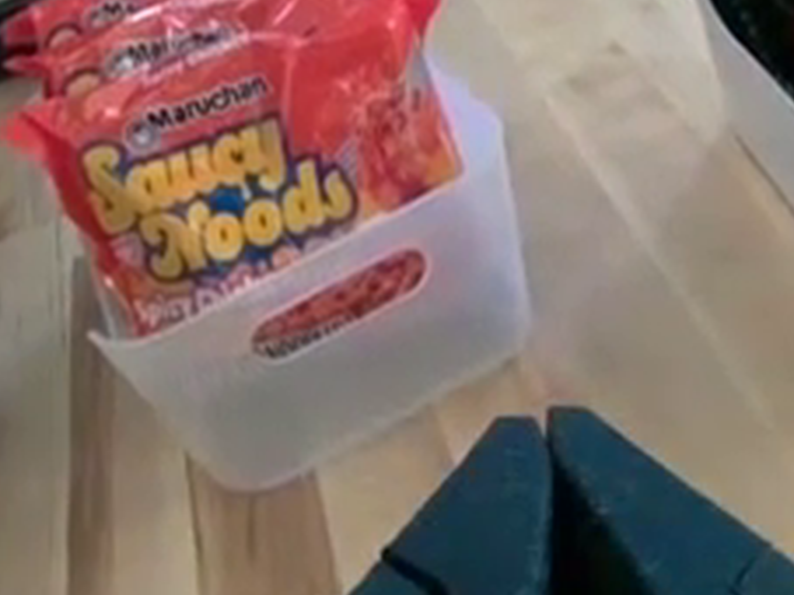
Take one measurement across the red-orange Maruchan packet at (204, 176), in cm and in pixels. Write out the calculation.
True size ~ 12.5 cm
Edge pixels: (78, 223), (436, 92)
Size in the image = sqrt((436 - 78)**2 + (223 - 92)**2) = 381 px
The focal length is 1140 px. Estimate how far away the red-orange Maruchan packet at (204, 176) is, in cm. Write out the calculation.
Distance from the camera = focal length * true size / size in the image = 1140 * 12.5 / 381 = 37.4 cm
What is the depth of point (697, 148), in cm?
44.6
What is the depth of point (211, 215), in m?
0.367
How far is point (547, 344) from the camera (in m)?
0.390
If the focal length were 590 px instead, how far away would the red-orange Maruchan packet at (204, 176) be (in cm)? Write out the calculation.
Distance from the camera = focal length * true size / size in the image = 590 * 12.5 / 381 = 19.4 cm
